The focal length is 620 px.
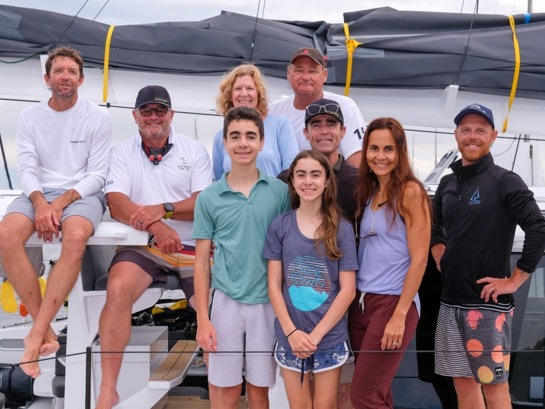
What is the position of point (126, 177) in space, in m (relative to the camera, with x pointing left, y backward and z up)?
(0.77, -3.29, 0.14)

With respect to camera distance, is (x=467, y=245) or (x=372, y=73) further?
(x=372, y=73)

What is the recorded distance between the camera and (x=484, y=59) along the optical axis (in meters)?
3.99

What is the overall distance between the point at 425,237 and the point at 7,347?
12.3ft

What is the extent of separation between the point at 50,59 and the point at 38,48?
0.56 metres

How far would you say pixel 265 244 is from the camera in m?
2.67

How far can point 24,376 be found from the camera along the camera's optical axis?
4.38 m

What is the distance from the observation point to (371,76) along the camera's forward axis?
3953 millimetres

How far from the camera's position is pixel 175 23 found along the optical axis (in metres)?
4.04

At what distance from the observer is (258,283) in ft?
8.84

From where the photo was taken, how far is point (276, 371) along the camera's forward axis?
306 centimetres

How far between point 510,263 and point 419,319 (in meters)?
0.55

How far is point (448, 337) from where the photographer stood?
2883 mm

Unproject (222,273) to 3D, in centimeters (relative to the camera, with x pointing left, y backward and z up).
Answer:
(22, -271, -30)

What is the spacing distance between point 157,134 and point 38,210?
2.37ft

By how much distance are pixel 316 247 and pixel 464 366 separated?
0.91 m

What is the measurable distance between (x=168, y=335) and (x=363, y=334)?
72.2 inches

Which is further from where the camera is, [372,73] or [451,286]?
[372,73]

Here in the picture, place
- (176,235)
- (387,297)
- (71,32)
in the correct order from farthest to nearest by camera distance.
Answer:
1. (71,32)
2. (176,235)
3. (387,297)

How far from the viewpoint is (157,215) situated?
3.11m

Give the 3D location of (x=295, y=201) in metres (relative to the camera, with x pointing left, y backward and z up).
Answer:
(-0.10, -2.81, 0.01)

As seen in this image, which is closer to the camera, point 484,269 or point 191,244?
point 484,269

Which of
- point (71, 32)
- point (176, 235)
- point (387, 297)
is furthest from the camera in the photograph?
point (71, 32)
